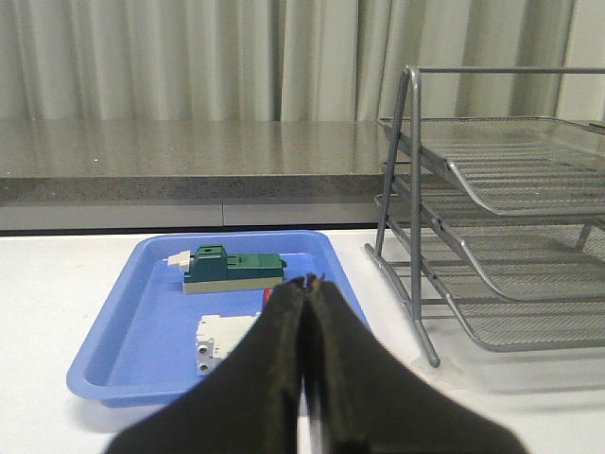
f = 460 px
From this vantage point, how far off is the white dotted cube near 218,342?
around 40.5 cm

How far back from the lens is the blue tray near 141,292?
around 55.2 cm

How far from the camera would you say the flat green block near 232,269 is?
around 55.6 cm

Camera distance of point 225,256?
around 56.2 cm

Please report the distance between the lens and point 199,27.
around 116.2 cm

Of point 578,347 and point 256,17, which sits deeper in the scene?
point 256,17

Quick sanity check: point 204,206 more than 60 cm out from the camera? True or false?
true

